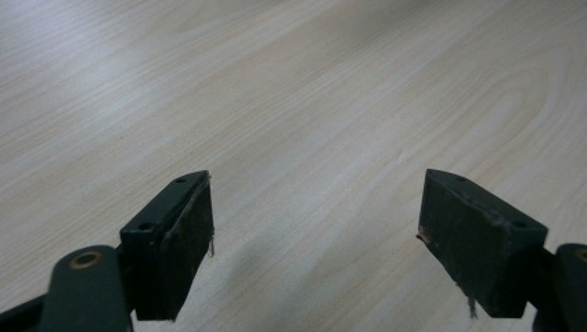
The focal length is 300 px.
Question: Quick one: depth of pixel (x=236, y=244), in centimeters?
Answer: 12.5

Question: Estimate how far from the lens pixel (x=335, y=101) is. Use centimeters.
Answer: 16.4

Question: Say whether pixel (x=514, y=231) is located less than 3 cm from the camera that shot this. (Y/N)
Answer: N

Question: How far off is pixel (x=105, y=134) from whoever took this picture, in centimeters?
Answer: 15.7

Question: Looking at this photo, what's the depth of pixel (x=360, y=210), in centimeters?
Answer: 13.1

